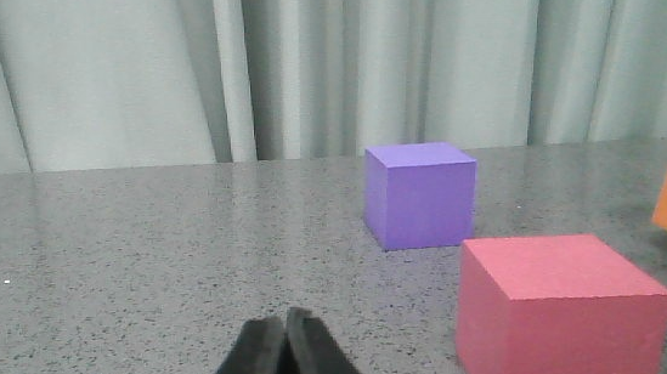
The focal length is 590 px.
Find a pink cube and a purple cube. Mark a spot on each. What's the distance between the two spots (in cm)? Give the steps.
Pink cube: pixel (563, 322), depth ~ 22.2 cm
Purple cube: pixel (419, 185), depth ~ 39.6 cm
Offset in the image plane ~ 6.2 cm
Depth offset = 39.6 - 22.2 = 17.4 cm
Straight-line distance = sqrt(offset in the image plane**2 + depth offset**2) = sqrt(6.2**2 + 17.4**2) = 18.5 cm
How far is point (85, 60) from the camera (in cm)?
61.2
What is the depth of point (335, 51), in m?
0.655
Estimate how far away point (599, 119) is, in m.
0.679
